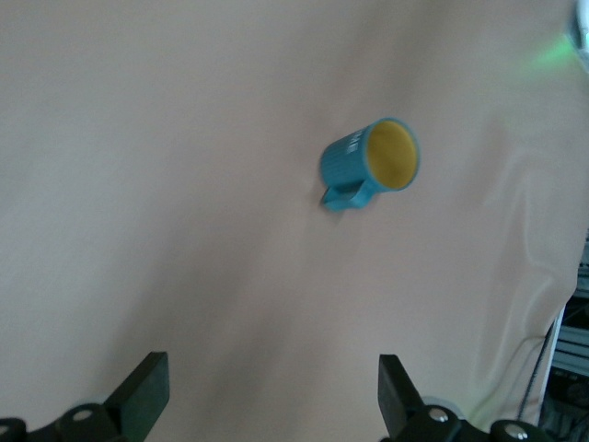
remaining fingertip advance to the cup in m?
0.241 meters
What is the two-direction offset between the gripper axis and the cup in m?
0.072 meters to the right, 0.094 meters up
